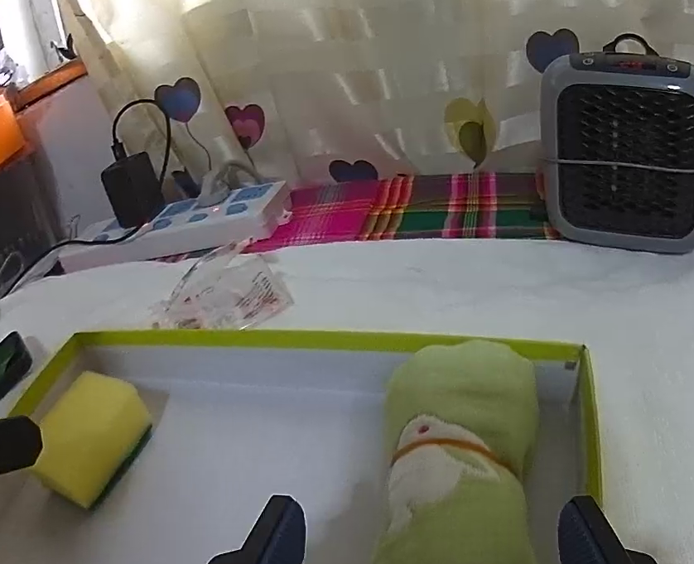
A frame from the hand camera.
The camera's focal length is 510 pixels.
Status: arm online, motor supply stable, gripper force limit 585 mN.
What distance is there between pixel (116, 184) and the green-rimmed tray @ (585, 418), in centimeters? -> 45.7 centimetres
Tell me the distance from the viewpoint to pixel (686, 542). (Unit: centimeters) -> 13.1 centimetres
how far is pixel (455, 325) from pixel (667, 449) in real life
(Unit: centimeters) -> 12.6 centimetres
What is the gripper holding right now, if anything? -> Nothing.
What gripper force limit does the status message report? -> The reported gripper force limit is 585 mN.
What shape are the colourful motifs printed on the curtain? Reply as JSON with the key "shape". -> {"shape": "heart"}
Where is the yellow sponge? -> The yellow sponge is in the shallow box with the green rim.
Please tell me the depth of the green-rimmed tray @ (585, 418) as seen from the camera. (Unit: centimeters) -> 16.1 centimetres
